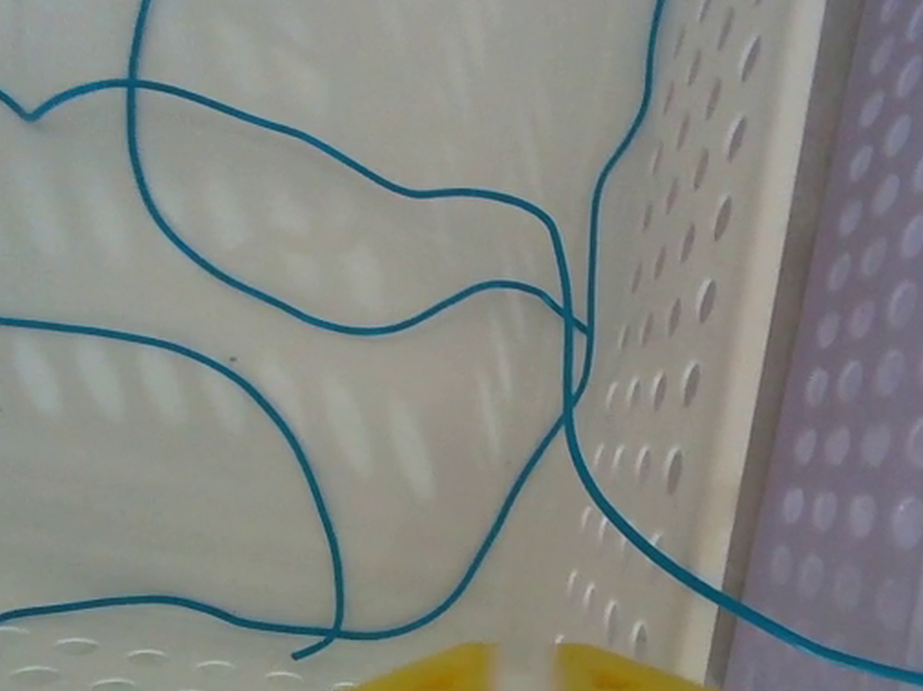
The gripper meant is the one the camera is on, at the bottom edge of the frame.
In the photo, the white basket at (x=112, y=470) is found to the left of the gripper.
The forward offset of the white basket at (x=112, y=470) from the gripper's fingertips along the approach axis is 8.0 cm.
